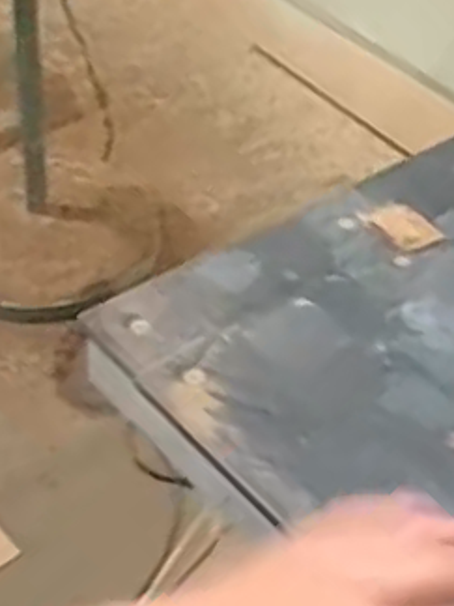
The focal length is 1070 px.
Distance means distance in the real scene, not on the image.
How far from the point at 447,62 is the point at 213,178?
2.125 feet

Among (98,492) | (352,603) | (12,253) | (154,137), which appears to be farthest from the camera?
(154,137)

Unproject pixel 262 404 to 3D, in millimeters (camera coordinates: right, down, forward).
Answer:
(21, 59, 620)

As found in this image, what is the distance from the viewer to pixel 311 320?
66.9 cm

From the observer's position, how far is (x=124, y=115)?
2093mm

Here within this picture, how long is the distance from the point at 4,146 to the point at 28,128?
375mm

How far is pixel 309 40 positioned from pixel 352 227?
1735mm

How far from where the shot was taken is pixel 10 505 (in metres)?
1.474

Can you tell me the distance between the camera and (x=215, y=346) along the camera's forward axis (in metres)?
0.650

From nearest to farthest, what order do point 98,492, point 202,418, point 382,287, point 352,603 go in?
point 352,603 → point 202,418 → point 382,287 → point 98,492

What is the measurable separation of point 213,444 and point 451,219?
0.855 feet

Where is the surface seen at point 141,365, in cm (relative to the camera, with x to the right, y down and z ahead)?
(-5.1, 3.7, 63.2)

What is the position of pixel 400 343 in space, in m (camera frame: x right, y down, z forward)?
(0.108, 0.025, 0.661)

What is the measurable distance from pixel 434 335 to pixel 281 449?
13.7cm

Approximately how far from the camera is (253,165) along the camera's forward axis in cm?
205.0

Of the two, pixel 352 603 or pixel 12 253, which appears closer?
pixel 352 603

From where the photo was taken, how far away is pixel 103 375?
25.95 inches

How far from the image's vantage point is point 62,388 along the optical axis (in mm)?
1594

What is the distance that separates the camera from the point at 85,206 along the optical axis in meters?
1.876

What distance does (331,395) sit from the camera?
2.056ft

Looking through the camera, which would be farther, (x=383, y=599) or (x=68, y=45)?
(x=68, y=45)

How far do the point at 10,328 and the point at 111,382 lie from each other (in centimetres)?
105.9

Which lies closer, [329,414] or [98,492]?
[329,414]
